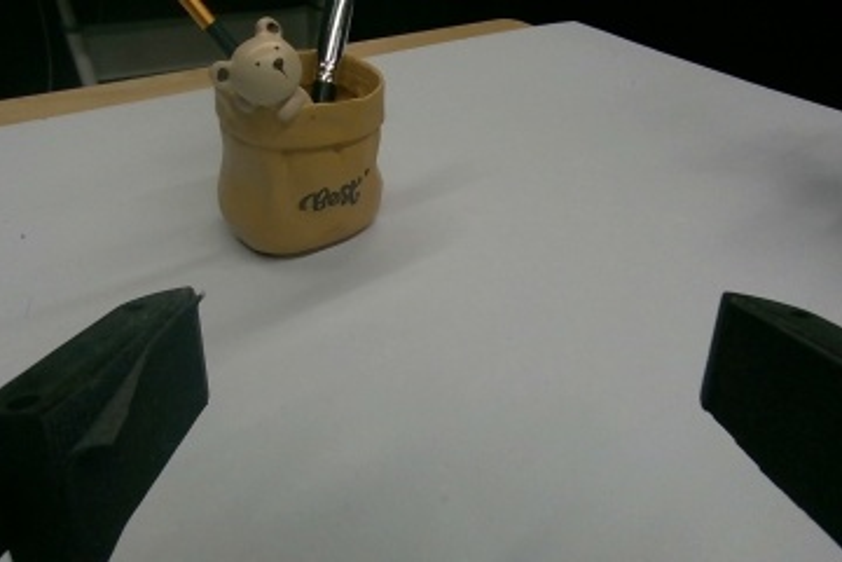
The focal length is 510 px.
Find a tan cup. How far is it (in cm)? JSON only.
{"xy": [300, 176], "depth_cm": 22.6}
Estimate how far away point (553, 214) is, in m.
0.303
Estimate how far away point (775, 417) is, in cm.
7.6
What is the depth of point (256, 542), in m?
0.153
